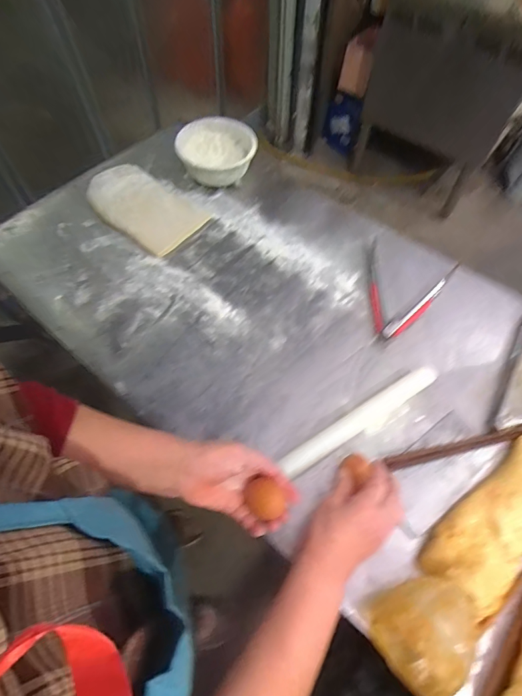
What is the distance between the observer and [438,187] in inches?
73.53

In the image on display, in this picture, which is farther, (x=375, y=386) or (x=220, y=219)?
(x=220, y=219)

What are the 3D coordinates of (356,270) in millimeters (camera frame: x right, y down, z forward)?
(181, -147, 703)

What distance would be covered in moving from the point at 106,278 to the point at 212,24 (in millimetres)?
1469

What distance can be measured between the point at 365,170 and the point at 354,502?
192.2 cm

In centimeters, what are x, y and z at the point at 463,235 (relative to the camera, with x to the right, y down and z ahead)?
(104.5, -58.2, 191.0)

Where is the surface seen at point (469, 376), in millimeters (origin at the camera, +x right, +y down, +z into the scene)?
(329, 46, 585)

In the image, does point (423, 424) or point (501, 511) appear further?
point (423, 424)

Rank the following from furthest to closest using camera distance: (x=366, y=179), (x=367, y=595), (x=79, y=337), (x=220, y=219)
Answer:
(x=366, y=179) > (x=220, y=219) > (x=79, y=337) > (x=367, y=595)

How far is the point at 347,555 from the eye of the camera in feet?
1.222

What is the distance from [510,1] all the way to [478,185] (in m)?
0.877

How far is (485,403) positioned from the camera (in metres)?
0.566

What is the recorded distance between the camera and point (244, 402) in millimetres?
573

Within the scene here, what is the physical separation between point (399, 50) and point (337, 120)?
1.429 feet

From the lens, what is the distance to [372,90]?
5.455 feet

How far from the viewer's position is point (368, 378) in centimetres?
59.6

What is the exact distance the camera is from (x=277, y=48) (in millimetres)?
1684

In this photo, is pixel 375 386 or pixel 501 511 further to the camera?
pixel 375 386

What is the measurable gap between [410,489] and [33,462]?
45.0 centimetres

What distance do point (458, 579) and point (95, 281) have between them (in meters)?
0.699

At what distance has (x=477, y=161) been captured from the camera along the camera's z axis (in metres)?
1.625

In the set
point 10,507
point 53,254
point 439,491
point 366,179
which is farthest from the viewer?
point 366,179

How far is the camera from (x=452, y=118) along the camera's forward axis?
162.5 cm
